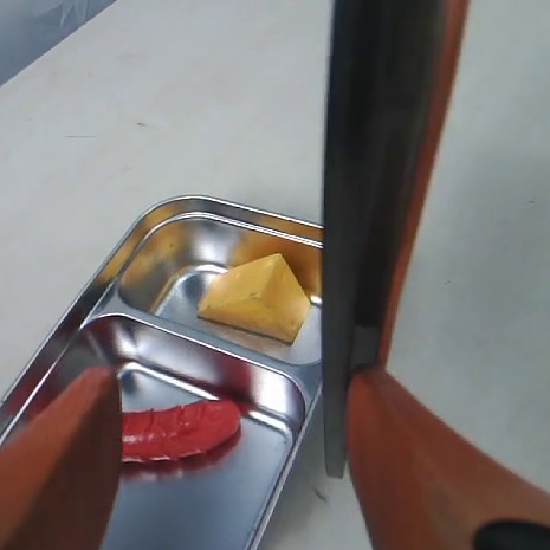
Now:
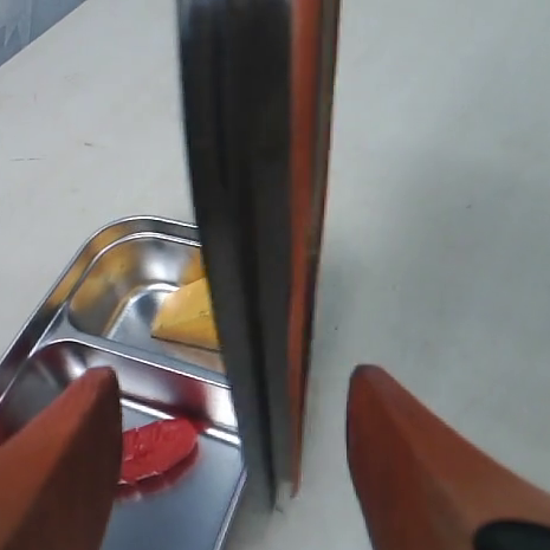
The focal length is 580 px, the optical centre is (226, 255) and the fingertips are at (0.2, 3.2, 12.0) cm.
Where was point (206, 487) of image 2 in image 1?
[248, 470]
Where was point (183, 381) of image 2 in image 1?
[230, 361]
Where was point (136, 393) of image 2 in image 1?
[182, 371]
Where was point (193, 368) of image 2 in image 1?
[239, 349]
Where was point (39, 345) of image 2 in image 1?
[90, 318]
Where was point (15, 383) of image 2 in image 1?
[67, 352]
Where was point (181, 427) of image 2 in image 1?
[226, 408]
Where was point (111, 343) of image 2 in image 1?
[160, 320]
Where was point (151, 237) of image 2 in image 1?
[203, 217]
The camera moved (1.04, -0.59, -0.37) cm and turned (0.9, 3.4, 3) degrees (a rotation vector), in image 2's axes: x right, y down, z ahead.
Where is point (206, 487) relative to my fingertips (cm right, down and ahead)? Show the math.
In image 1: (248, 470)
Lens distortion: small
Without the rotation = (248, 470) rotated by (-0.9, -3.4, -3) degrees = (225, 480)
Parallax in x = 225 - 206 = 19 px
Pixels from centre = 225 - 226 = -1 px
Depth = (focal length * move right - pixels from centre * move ahead) / parallax = (580 * 1.04 - (-1) * (-0.37)) / 19 = (603.2 - 0.37) / 19 = 602.83 / 19 = 31.7 cm
Right of the camera = (x - centre x) * depth / focal length = (206 - 226) * 31.7 / 580 = -1.1 cm
Down from the camera = (y - centre y) * depth / focal length = (487 - 255) * 31.7 / 580 = 12.7 cm
Offset = (right, down, depth) - fingertips = (-1.1, 12.7, 31.7) - (0.2, 3.2, 12.0) = (-1.3, 9.5, 19.7) cm
Would closing now pinch that exact spot? no
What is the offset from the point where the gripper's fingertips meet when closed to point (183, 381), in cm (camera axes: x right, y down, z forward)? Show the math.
In image 1: (230, 361)
Lens distortion: small
Without the rotation = (230, 361) rotated by (-0.9, -3.4, -3) degrees = (201, 371)
Parallax in x = 201 - 183 = 18 px
Pixels from centre = 201 - 226 = -25 px
Depth = (focal length * move right - pixels from centre * move ahead) / parallax = (580 * 1.04 - (-25) * (-0.37)) / 18 = (603.2 - 9.25) / 18 = 593.95 / 18 = 33.0 cm
Right of the camera = (x - centre x) * depth / focal length = (183 - 226) * 33.0 / 580 = -2.4 cm
Down from the camera = (y - centre y) * depth / focal length = (381 - 255) * 33.0 / 580 = 7.2 cm
Offset = (right, down, depth) - fingertips = (-2.4, 7.2, 33.0) - (0.2, 3.2, 12.0) = (-2.6, 4.0, 21.0) cm
Would closing now pinch that exact spot? no
